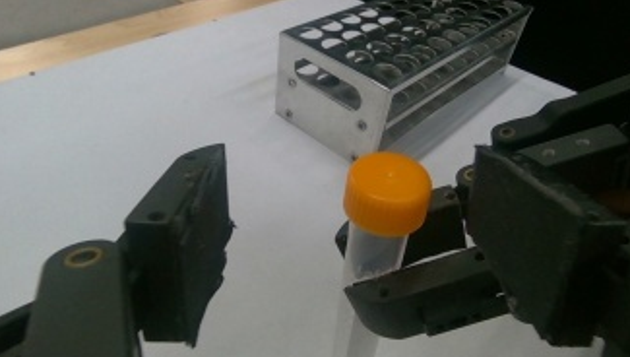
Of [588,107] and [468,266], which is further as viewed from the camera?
[588,107]

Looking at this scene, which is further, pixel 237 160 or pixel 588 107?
pixel 237 160

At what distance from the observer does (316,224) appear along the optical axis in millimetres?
277

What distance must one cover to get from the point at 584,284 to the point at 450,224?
7.8cm

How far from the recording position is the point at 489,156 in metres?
0.095

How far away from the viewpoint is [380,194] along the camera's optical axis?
106 millimetres

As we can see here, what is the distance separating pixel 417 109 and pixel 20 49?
411mm

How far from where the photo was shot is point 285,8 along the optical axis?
52.3 cm

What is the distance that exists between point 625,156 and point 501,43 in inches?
11.80

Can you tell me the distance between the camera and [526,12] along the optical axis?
0.402 m

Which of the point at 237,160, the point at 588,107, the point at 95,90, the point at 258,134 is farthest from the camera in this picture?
the point at 95,90

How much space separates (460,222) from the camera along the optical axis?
0.149 m

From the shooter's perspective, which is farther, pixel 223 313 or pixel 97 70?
pixel 97 70

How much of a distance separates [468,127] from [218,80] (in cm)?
23.1

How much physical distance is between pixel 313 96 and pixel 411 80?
0.076 metres

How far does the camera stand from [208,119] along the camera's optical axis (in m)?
0.346

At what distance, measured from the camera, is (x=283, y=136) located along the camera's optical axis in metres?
0.339

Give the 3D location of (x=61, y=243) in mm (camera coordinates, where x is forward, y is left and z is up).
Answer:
(245, 150, -38)

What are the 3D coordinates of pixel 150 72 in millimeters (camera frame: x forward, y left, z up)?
(388, 154, 99)

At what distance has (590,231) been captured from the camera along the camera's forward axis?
67mm

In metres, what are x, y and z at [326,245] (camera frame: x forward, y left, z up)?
(0.265, -0.007, -0.042)

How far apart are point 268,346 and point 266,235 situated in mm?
71

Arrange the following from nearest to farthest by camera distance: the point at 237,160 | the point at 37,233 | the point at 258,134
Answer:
the point at 37,233
the point at 237,160
the point at 258,134
